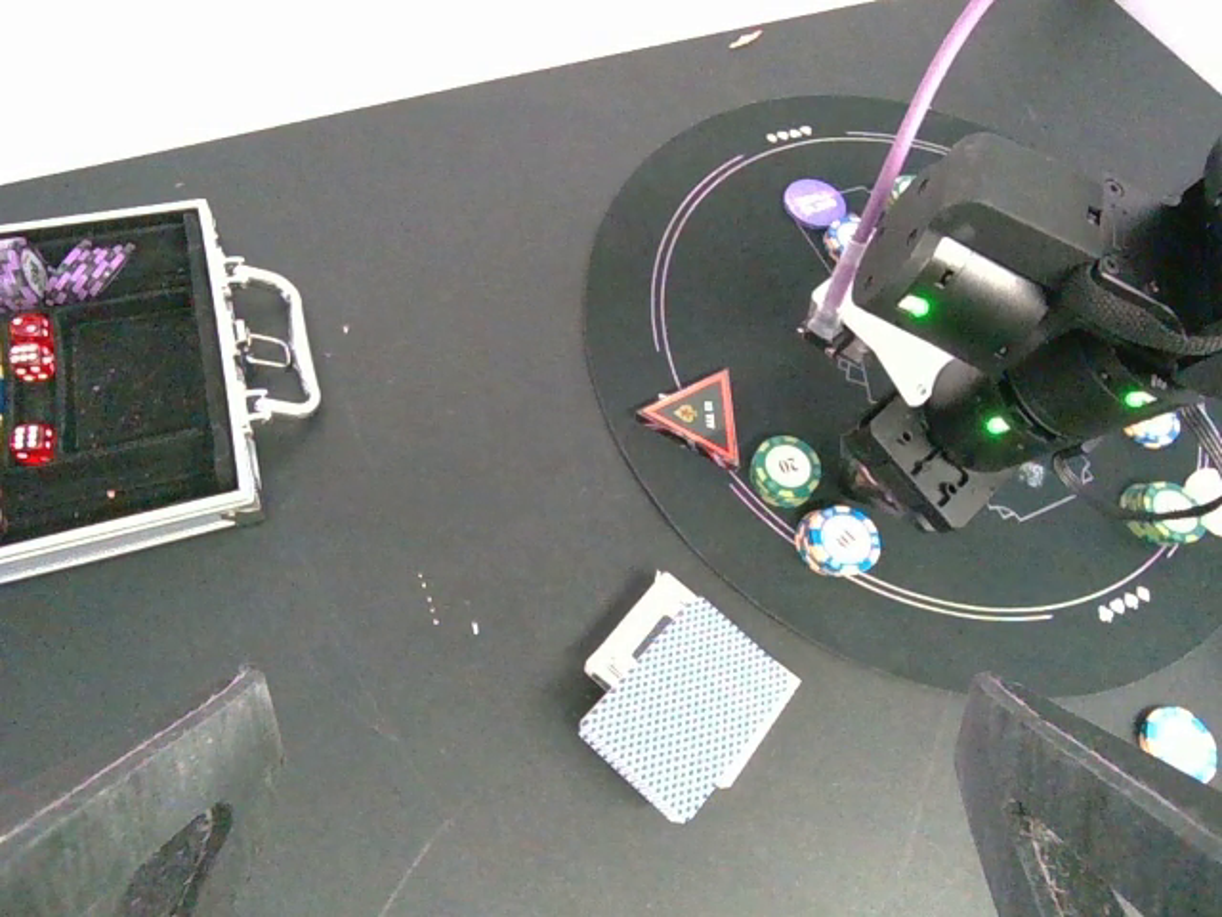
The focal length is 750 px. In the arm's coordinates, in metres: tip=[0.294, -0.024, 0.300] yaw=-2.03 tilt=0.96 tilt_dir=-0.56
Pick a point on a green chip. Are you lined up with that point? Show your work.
Green chip: at (787, 469)
Spot straight below the gripper: (535, 832)
Error right in the picture ≈ 0.135 m
Error up in the picture ≈ 0.193 m
Picture right, in the arm's axes = (cos(yaw), sin(yaw)) = (cos(-2.03), sin(-2.03)) = (-0.443, -0.896)
Picture up, in the arm's axes = (-sin(yaw), cos(yaw)) = (0.896, -0.443)
Move = error right × picture right + error up × picture up = 0.135 × (-0.443, -0.896) + 0.193 × (0.896, -0.443) = (0.113, -0.206) m
Goal = tip + move = (0.294, -0.024) + (0.113, -0.206) = (0.407, -0.230) m
Length of the move = √(0.113² + (-0.206)²) = 0.235 m
Lined up (within 0.02 m)? 0.235 ≥ 0.02, so no
